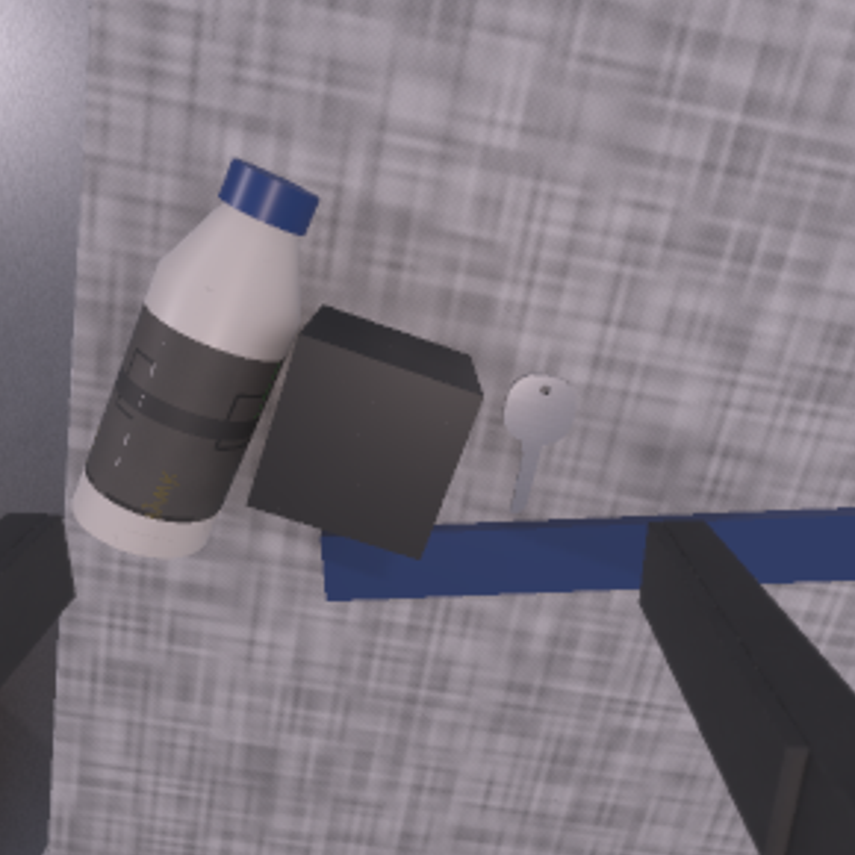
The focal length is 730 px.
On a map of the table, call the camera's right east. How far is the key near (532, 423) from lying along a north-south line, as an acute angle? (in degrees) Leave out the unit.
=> 14
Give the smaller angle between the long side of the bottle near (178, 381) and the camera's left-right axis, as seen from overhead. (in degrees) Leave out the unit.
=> 64
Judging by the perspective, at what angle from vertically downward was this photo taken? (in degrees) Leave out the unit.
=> 18
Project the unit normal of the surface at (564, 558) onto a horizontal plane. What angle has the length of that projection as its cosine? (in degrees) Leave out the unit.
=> 90
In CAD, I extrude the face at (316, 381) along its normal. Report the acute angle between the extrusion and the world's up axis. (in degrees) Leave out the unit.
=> 0
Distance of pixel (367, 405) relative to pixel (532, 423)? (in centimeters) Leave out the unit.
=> 8.5
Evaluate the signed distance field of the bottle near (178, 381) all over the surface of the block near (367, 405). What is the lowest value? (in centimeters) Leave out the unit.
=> 0.4
